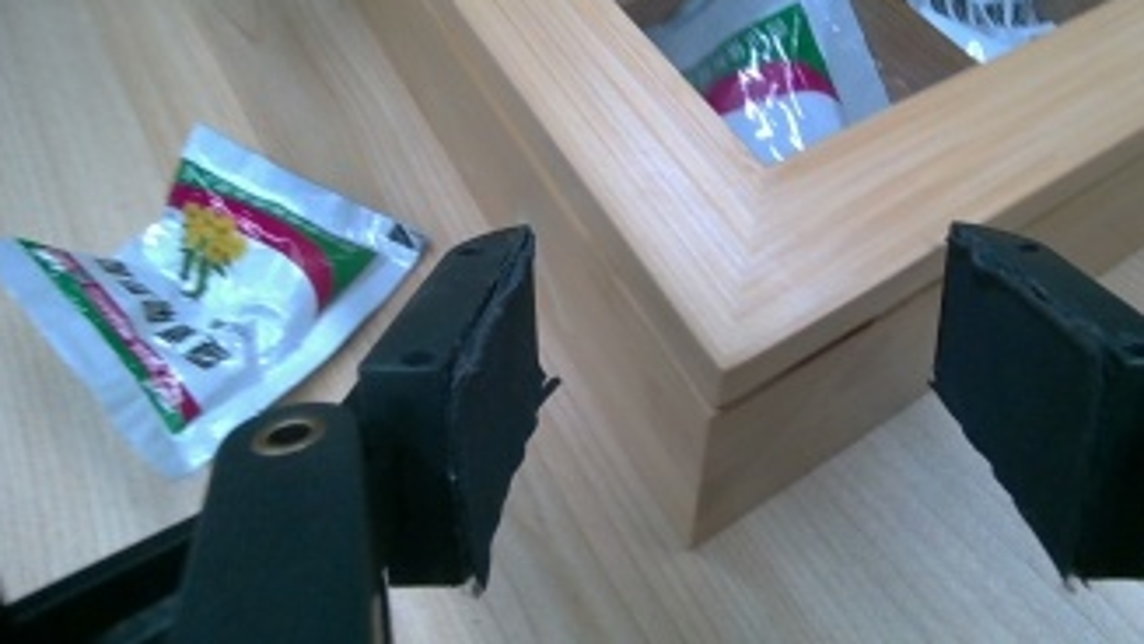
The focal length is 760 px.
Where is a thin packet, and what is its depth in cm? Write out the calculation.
Location: (194, 320)
Opposite edges: (70, 370), (299, 176)
Apparent span = √((299 − 70)² + (370 − 176)²) = 300 px
True span ≈ 6.8 cm
Depth = focal length × true span ÷ apparent span = 760 × 6.8 ÷ 300 = 17.2 cm
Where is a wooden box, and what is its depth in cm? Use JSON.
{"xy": [739, 274], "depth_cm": 9.8}
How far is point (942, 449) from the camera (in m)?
0.177
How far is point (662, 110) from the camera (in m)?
0.113
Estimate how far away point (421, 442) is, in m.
0.067
